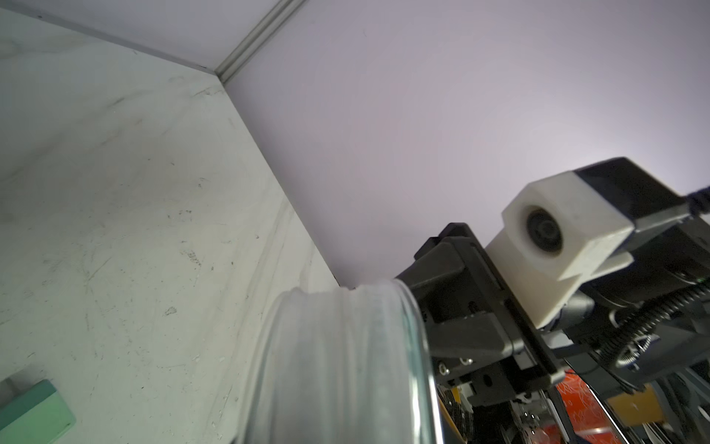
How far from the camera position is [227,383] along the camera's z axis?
1.190ft

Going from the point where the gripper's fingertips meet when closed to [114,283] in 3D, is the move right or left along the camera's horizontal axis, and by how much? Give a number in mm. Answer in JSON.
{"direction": "left", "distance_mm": 283}

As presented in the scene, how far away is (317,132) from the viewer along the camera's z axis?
719mm

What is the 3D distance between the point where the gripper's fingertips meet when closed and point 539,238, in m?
0.10

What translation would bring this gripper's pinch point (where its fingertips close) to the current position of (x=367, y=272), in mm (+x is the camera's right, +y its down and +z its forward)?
(59, 110, 710)

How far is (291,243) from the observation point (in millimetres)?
646

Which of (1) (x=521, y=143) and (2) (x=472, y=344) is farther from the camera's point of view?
(1) (x=521, y=143)

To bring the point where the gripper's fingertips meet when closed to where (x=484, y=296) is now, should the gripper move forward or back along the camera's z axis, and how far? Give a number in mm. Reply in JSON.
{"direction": "forward", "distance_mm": 52}

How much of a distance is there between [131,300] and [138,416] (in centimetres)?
12.0

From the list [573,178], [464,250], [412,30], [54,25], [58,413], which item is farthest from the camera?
[412,30]

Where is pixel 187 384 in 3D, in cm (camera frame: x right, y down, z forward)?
(-20.7, 19.9, 32.0)

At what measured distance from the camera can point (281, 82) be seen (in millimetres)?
704

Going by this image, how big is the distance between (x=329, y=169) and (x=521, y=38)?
0.54 meters

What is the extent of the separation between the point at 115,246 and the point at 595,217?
1.480ft

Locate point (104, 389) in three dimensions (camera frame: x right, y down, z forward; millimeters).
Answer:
(-251, 165, 257)

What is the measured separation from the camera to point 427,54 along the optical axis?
23.77 inches

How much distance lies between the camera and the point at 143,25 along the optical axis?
486 mm

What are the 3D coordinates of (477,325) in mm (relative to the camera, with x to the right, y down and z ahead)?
(71, 54, 137)

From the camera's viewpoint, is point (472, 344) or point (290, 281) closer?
point (472, 344)

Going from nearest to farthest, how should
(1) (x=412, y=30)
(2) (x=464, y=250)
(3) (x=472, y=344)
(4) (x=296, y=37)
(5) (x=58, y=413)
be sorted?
(3) (x=472, y=344)
(2) (x=464, y=250)
(5) (x=58, y=413)
(1) (x=412, y=30)
(4) (x=296, y=37)

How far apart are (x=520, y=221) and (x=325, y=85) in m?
0.67

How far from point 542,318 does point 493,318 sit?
0.03 metres

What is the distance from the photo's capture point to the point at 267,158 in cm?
77.7

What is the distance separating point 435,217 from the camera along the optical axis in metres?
0.71

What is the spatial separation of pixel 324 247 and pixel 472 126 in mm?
532

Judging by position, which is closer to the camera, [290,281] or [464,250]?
[464,250]

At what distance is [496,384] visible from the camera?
0.495 feet
